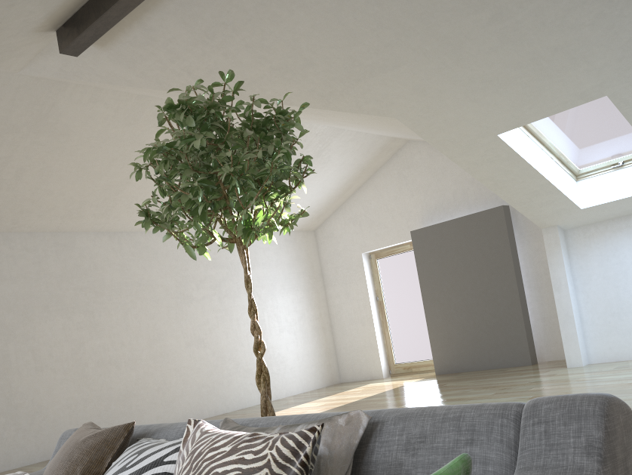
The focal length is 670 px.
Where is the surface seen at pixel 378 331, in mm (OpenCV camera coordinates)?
(1057, 1601, 11260)

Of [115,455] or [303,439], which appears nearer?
[303,439]

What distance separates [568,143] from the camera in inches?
279

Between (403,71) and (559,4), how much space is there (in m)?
1.34

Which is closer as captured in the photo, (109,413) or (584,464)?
(584,464)

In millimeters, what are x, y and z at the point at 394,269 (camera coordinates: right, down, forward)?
(1322, 531, 11183)

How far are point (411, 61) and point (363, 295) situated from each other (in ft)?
20.6

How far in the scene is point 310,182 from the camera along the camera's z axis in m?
10.5

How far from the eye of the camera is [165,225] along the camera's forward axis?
111 inches

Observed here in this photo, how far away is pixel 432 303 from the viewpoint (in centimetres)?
1004

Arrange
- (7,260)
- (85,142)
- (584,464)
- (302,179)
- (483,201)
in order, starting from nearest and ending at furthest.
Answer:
(584,464)
(302,179)
(85,142)
(7,260)
(483,201)

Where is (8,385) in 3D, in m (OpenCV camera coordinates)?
(-3.57, 1.72, 7.84)

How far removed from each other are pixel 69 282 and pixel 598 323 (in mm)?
6577

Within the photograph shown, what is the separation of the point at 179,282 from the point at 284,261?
7.13 ft

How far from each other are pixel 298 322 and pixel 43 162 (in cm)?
516

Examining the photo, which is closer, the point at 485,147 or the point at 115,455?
the point at 115,455

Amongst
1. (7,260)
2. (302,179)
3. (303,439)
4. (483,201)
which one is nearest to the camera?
(303,439)

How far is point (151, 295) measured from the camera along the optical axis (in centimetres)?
946

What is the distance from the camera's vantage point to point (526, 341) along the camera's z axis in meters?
8.97

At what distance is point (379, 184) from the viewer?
1112cm

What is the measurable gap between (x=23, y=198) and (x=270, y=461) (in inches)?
283

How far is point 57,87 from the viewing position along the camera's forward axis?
6.69 metres

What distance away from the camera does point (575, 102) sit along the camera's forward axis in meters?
5.82
